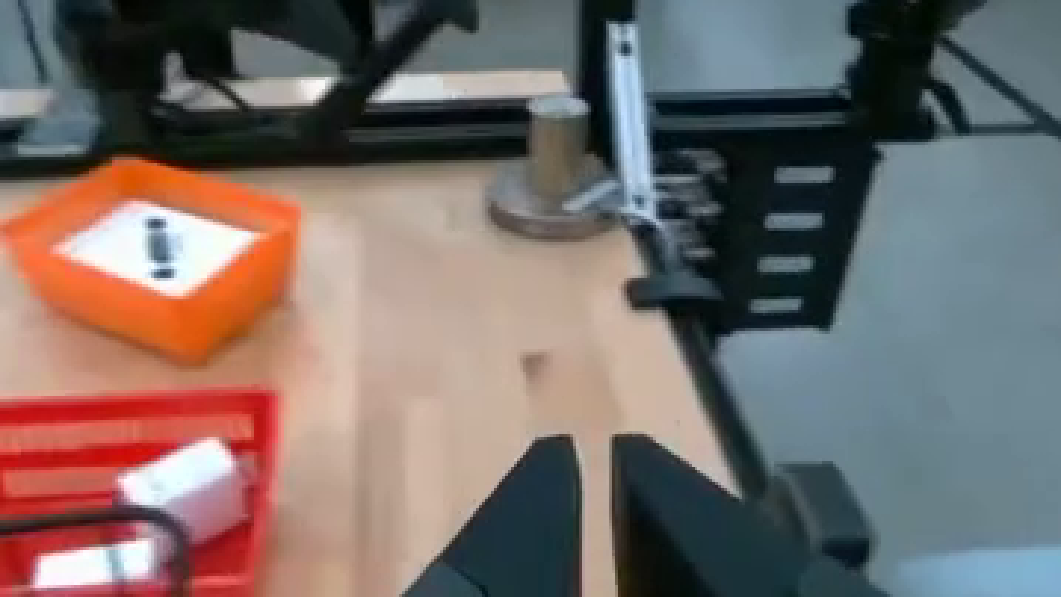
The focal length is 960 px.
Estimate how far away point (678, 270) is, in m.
0.628
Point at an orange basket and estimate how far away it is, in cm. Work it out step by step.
Pixel: (184, 323)
Opposite edges: (17, 213), (280, 295)
Size in the image = sqrt((280 - 17)^2 + (295 - 213)^2) = 275 px
Actual size: about 15.9 cm
Depth = focal length * actual size / size in the image = 960 * 15.9 / 275 = 55.5 cm
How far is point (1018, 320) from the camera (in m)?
2.050
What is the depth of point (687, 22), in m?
3.444
